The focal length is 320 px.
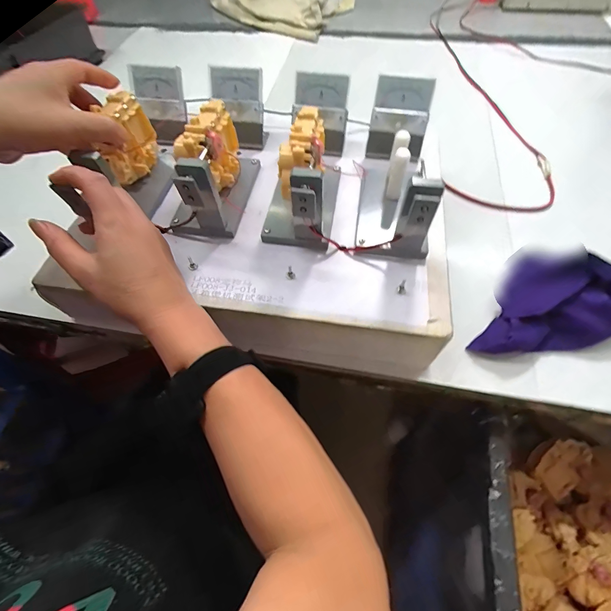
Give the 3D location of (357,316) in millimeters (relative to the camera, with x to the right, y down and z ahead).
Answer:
(46, 10, 287)

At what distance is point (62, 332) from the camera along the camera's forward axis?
0.380 meters

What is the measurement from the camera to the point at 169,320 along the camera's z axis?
240mm

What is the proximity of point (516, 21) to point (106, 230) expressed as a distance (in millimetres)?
1016

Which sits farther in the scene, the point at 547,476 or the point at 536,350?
the point at 547,476

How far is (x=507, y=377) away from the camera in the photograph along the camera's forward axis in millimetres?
324

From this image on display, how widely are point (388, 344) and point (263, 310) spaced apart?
0.388 ft

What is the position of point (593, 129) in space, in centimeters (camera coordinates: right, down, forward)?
(46.3, -28.4, 52.3)

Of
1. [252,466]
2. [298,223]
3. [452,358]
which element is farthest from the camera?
[452,358]

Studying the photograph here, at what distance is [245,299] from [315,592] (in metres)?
0.210

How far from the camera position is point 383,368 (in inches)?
12.95

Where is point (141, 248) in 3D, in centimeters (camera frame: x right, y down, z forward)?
(-12.4, -4.3, 24.5)

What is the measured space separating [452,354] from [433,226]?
0.134 metres

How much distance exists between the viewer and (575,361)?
32.9 centimetres

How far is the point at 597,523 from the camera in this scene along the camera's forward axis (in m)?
0.464

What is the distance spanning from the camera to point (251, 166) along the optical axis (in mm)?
375

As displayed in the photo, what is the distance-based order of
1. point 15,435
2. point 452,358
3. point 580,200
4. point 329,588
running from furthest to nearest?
point 15,435, point 580,200, point 452,358, point 329,588

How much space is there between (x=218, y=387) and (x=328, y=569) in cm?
12.2

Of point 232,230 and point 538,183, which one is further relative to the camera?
point 538,183

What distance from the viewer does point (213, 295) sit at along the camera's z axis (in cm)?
30.0

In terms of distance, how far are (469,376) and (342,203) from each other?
22.2 centimetres

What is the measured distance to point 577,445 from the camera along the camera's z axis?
0.500 meters

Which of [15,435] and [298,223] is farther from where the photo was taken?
[15,435]
